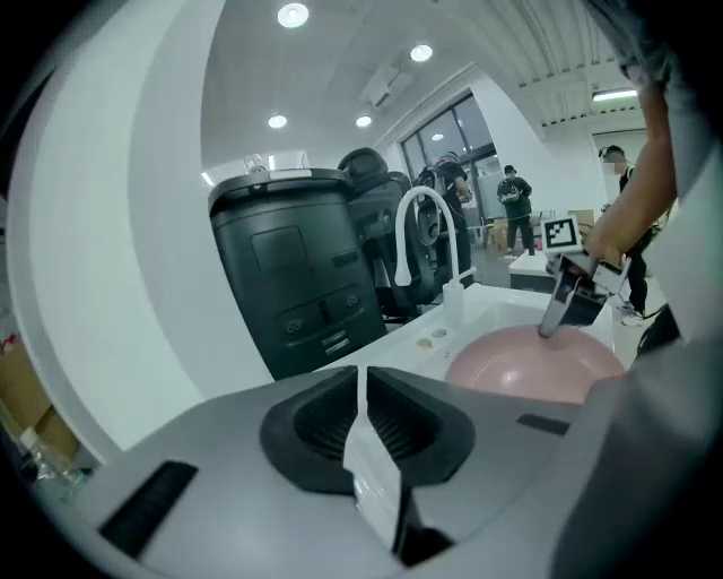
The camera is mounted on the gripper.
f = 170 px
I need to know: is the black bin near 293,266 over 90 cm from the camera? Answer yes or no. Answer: No
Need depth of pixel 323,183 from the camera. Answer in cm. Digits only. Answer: 53.3
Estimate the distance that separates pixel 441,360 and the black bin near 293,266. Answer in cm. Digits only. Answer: 50.4
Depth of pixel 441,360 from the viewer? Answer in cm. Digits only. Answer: 37.5
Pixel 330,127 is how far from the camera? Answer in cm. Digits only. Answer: 423.2
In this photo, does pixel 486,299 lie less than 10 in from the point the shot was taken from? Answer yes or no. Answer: No
